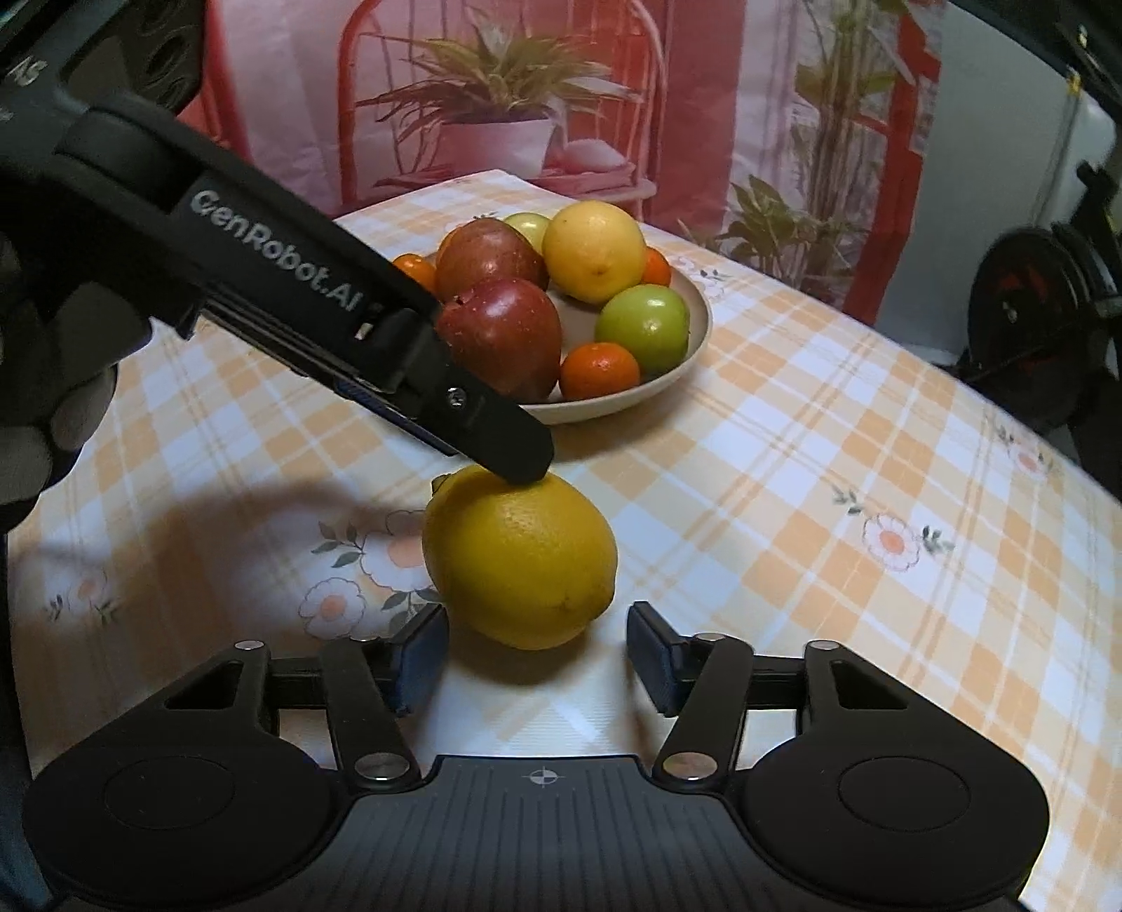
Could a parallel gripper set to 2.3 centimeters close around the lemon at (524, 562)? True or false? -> False
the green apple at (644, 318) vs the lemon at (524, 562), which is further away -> The green apple
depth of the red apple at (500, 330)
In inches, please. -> ~8.0 inches
